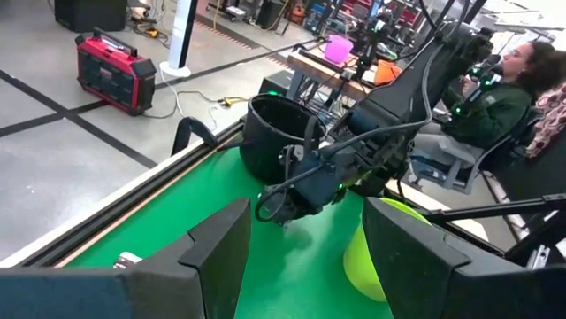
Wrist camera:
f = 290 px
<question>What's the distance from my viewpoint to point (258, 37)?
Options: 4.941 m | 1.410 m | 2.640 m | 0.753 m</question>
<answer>4.941 m</answer>
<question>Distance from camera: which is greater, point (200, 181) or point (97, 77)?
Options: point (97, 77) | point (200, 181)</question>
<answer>point (97, 77)</answer>
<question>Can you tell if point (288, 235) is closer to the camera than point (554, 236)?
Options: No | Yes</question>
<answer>Yes</answer>
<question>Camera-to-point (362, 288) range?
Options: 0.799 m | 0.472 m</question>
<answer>0.472 m</answer>
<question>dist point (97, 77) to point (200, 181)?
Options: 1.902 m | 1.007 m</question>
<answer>1.902 m</answer>
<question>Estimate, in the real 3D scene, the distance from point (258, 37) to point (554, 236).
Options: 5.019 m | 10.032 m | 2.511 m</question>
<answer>5.019 m</answer>
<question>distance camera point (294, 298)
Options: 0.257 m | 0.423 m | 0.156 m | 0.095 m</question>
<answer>0.423 m</answer>
